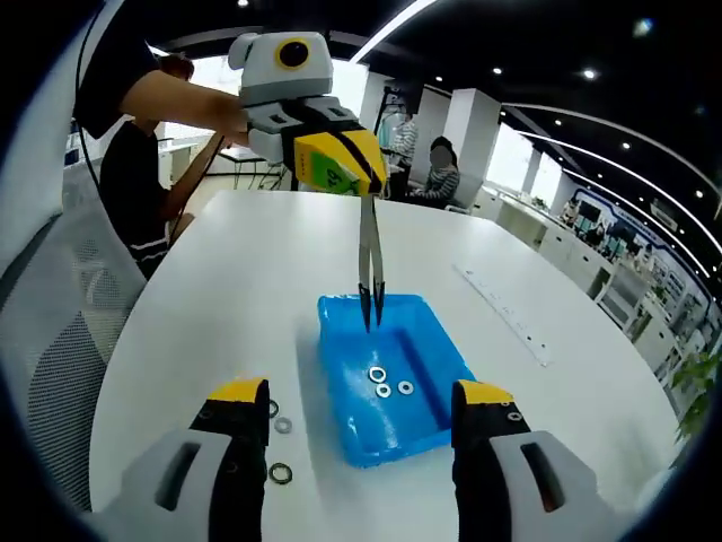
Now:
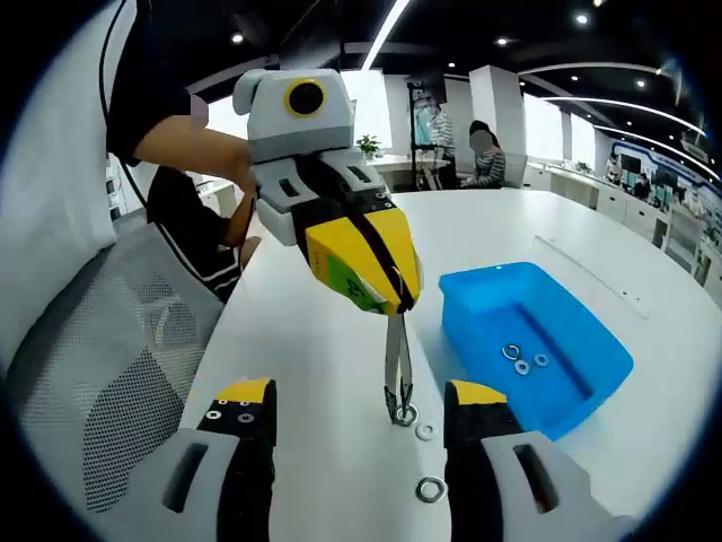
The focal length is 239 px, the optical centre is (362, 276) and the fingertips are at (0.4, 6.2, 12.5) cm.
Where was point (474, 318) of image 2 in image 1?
[346, 339]
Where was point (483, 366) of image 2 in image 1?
[343, 383]
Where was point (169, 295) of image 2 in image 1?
[101, 262]
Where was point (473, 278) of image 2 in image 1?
[354, 302]
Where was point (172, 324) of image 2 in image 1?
[100, 288]
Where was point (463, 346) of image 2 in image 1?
[327, 362]
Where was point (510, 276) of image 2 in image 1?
[396, 305]
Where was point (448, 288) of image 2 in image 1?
[325, 309]
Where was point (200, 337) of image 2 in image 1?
[122, 305]
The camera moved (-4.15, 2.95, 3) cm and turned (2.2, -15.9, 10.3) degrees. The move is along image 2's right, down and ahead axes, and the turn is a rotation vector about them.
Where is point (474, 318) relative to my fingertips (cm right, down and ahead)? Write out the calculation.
In image 1: (346, 339)
Lens distortion: too large to triangulate
Estimated depth ≈ 15.8 cm
Right of the camera ≈ 8.1 cm
Down from the camera ≈ 3.1 cm
From the fingertips = (right, down, depth) - fingertips = (8.1, 3.1, 15.8) - (0.4, 6.2, 12.5) = (7.7, -3.1, 3.3) cm
If I closed now, would that point be between the fingertips? no
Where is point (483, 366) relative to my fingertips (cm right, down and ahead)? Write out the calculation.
In image 1: (343, 383)
Lens distortion: too large to triangulate
Estimated depth ≈ 14.6 cm
Right of the camera ≈ 8.6 cm
Down from the camera ≈ 6.5 cm
From the fingertips = (right, down, depth) - fingertips = (8.6, 6.5, 14.6) - (0.4, 6.2, 12.5) = (8.2, 0.3, 2.1) cm
If I closed now, would that point be between the fingertips? no
